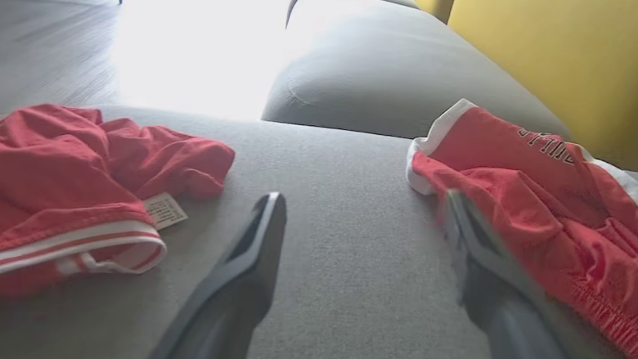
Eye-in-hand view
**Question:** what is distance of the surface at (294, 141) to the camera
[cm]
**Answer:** Somewhere near 42.2cm.

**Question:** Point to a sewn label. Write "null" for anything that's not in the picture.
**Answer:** (164, 212)

